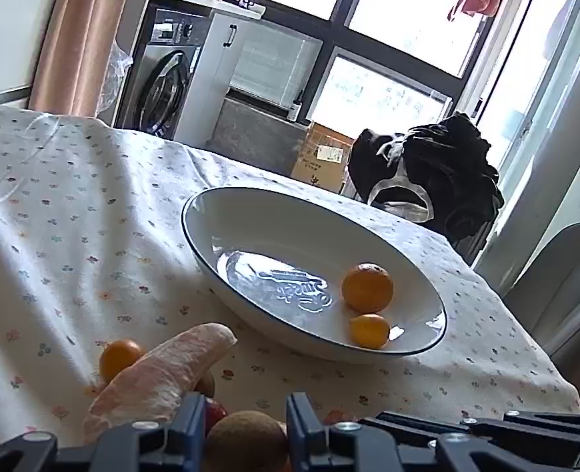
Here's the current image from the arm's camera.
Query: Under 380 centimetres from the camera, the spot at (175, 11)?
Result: Yep.
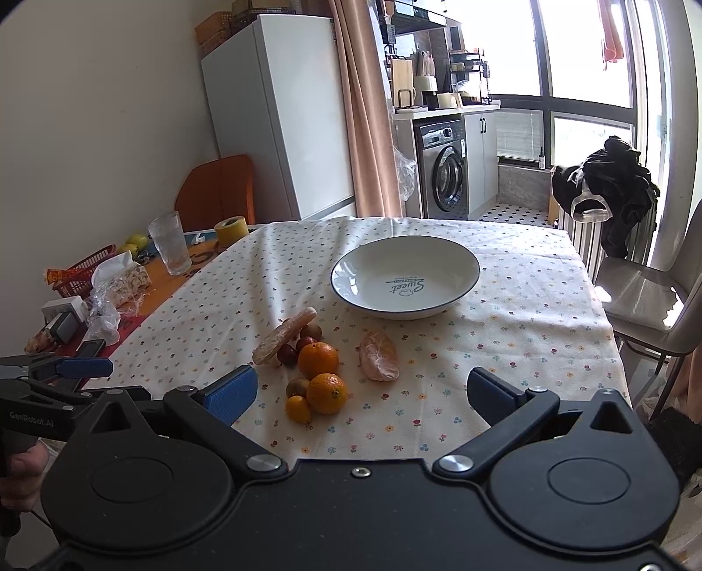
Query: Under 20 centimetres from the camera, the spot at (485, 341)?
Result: Nope.
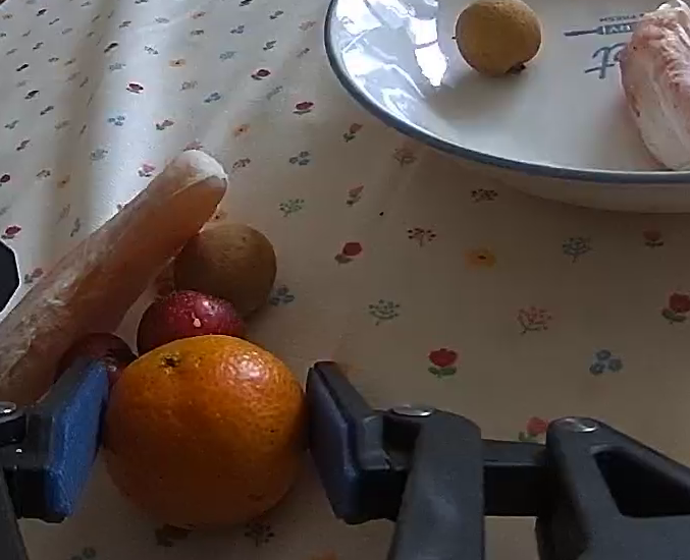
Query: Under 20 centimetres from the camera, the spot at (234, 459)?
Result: Yep.
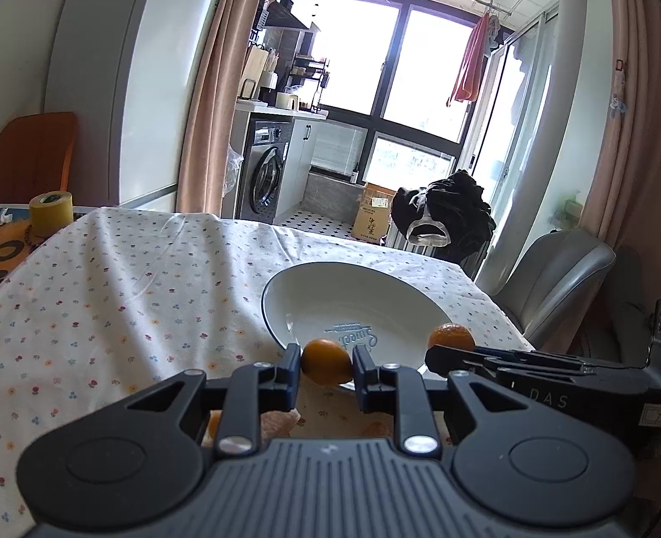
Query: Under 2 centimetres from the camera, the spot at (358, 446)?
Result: Nope.
